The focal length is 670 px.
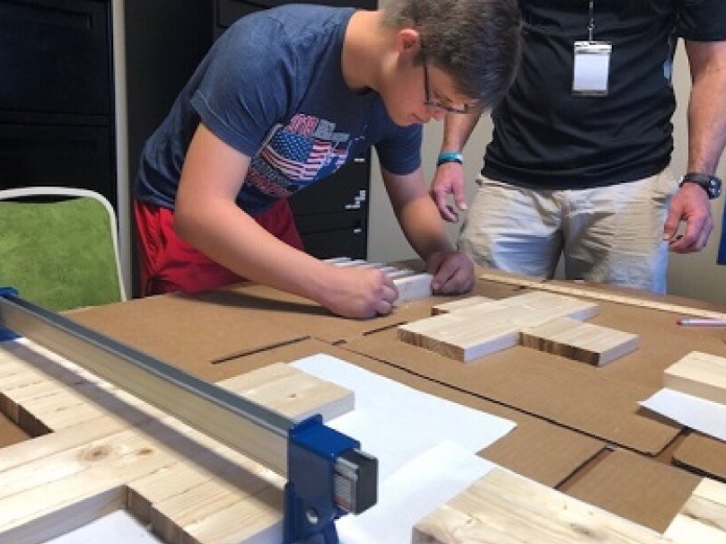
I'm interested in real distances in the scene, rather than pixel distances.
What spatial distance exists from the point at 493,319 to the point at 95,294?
2.90 feet

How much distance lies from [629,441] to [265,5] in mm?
2339

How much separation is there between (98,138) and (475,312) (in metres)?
1.93

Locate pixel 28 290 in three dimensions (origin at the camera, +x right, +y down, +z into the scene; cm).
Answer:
(-66, 4, 131)

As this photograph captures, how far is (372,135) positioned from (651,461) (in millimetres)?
854

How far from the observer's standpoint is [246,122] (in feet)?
3.35

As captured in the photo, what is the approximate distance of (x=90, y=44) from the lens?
2.39 meters

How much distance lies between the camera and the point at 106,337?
0.67m

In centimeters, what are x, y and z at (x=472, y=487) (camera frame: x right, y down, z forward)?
(9, 17, 52)

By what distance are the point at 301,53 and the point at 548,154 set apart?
2.36 ft

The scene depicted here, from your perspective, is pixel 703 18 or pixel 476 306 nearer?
pixel 476 306

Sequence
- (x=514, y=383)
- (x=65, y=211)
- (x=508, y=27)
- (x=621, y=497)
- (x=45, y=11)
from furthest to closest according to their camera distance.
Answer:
(x=45, y=11) > (x=65, y=211) > (x=508, y=27) > (x=514, y=383) > (x=621, y=497)

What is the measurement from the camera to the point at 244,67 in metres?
1.02

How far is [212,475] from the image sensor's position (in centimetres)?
52

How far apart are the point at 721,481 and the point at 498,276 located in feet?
2.77

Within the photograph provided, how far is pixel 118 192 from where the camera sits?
8.52 ft

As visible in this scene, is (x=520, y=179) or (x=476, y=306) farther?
(x=520, y=179)

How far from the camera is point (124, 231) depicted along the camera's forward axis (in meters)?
2.65

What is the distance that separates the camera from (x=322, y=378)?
2.52 ft

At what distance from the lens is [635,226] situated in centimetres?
149

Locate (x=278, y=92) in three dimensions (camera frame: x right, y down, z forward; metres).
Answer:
(-0.13, -0.28, 1.05)

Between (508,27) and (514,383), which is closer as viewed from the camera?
(514,383)

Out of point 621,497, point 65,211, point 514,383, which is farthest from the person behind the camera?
point 65,211
